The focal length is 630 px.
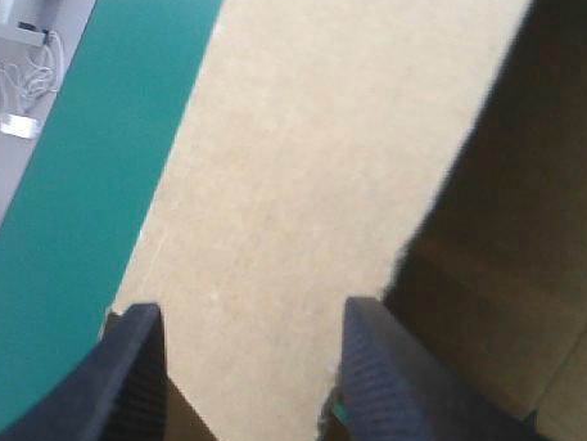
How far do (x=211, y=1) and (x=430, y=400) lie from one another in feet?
1.424

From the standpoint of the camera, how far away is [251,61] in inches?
7.86

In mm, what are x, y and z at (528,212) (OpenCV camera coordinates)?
(113, -4, 320)

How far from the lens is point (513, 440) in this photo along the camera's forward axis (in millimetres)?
75

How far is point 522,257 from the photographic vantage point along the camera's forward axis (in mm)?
321

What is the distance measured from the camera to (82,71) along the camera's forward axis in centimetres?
57.7

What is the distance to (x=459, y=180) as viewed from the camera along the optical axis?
0.340 m

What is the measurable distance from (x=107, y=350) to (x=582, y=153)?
268 millimetres

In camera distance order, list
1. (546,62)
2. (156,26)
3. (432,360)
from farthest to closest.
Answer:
(156,26) → (546,62) → (432,360)

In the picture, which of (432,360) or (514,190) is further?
(514,190)

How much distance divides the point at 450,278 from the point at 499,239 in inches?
1.31

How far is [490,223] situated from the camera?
1.087 ft

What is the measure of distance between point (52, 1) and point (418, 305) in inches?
86.12

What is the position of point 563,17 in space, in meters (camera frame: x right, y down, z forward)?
(0.127, -0.097, 0.308)

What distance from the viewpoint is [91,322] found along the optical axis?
553mm

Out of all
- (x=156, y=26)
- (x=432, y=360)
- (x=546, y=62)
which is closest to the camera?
(x=432, y=360)

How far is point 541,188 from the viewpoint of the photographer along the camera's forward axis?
0.315 m

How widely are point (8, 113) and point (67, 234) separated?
6.493ft

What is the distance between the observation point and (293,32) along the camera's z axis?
0.606ft

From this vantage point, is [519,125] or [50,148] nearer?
[519,125]

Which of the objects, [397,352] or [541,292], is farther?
[541,292]

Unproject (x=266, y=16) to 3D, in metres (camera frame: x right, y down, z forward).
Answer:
(-0.008, -0.065, 0.197)

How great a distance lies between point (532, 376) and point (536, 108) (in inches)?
5.02
